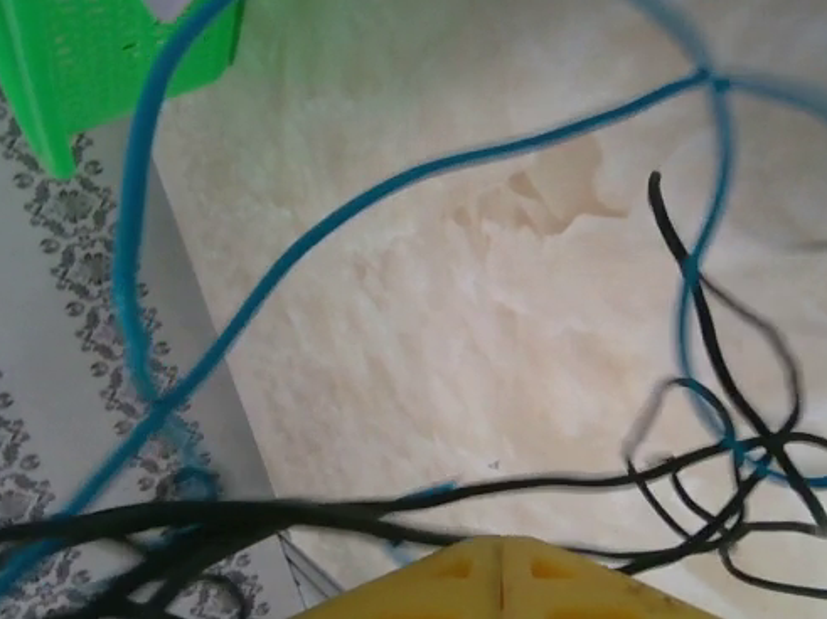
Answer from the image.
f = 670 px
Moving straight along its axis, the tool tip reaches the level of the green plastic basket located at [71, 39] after 187mm.
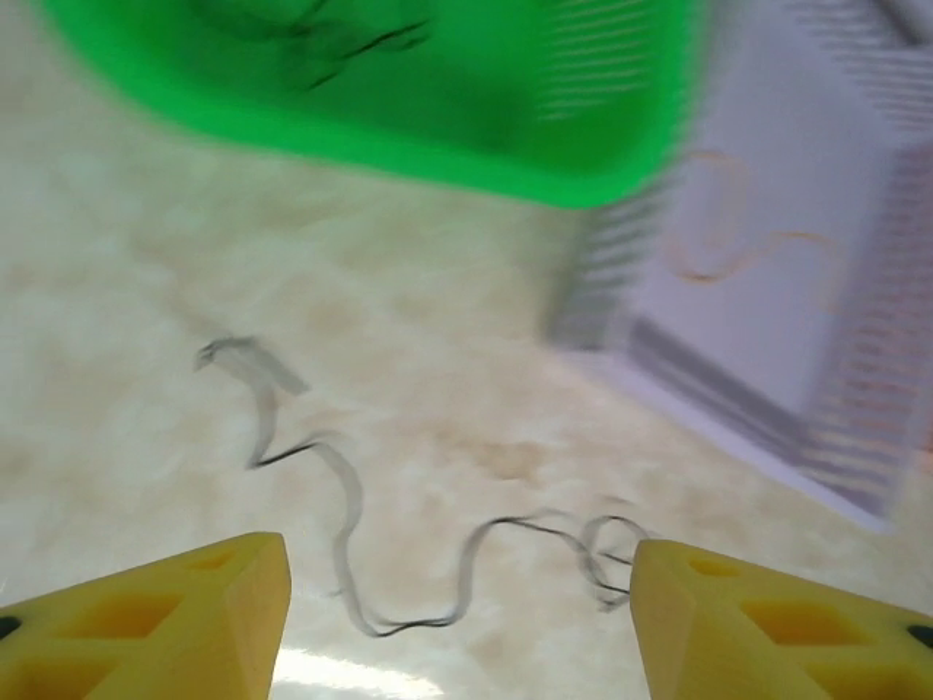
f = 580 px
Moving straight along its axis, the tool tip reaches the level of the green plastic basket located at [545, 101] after 287mm.
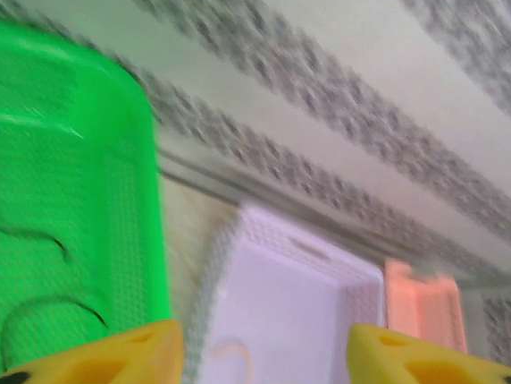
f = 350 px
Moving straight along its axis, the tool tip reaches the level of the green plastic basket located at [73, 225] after 241mm.
